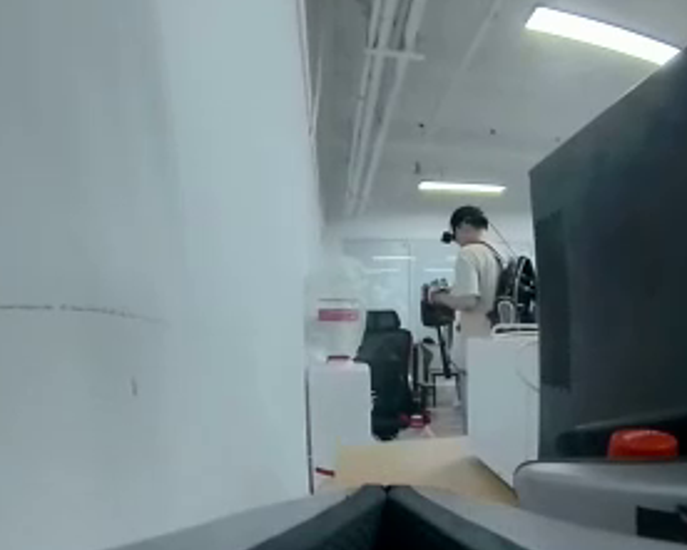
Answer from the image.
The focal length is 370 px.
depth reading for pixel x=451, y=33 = 294 cm
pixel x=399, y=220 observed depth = 466 cm
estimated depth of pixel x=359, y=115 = 317 cm
